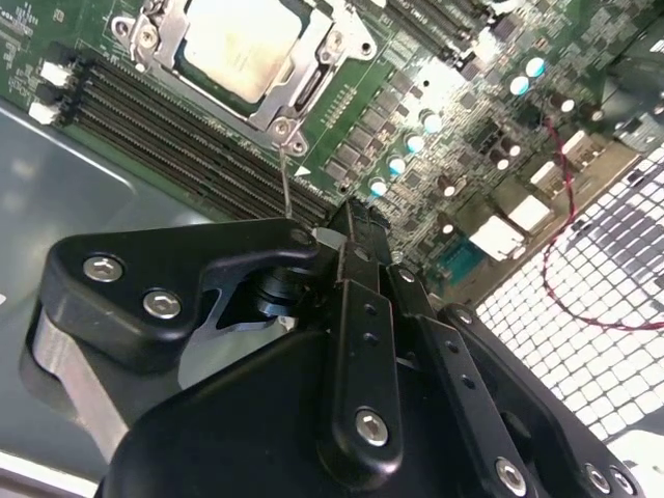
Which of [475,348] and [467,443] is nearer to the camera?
[467,443]

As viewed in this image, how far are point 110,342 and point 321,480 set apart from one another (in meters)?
0.04

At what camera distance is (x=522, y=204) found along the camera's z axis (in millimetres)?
191

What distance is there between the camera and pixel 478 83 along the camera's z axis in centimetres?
19.1

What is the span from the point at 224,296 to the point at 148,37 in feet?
0.47

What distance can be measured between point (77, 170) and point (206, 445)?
0.652 ft

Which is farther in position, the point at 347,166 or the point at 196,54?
the point at 347,166

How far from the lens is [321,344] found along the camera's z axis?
8.4 centimetres

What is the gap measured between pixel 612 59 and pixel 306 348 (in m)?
0.20

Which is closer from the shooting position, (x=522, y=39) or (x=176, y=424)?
(x=176, y=424)

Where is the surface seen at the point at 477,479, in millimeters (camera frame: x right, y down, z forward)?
(23, 36, 62)

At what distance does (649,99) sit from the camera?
6.81 inches

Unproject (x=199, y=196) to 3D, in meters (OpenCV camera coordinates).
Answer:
(-0.070, -0.027, 0.222)

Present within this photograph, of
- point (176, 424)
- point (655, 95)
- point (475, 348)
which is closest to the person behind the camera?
point (176, 424)

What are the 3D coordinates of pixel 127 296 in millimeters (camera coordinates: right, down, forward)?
(-34, 8, 68)

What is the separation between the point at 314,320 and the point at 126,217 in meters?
0.16

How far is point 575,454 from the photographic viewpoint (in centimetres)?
8.1

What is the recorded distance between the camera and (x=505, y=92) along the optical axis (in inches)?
7.58

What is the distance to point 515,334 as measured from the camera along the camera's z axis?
18.0 cm

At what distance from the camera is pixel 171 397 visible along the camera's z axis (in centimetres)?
6.2

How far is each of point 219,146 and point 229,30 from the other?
0.06 metres

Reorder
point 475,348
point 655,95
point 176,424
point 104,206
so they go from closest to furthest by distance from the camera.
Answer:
point 176,424, point 475,348, point 655,95, point 104,206

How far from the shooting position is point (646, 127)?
0.17 metres
